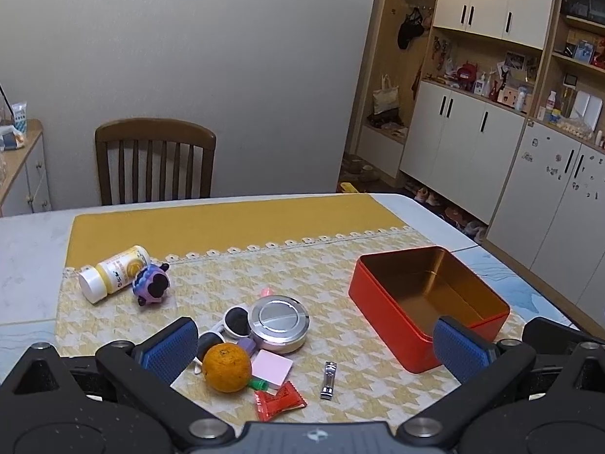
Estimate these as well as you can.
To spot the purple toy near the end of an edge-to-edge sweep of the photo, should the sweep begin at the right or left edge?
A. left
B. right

B.

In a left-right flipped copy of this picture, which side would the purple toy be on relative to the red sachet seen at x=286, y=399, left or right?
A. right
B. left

A.

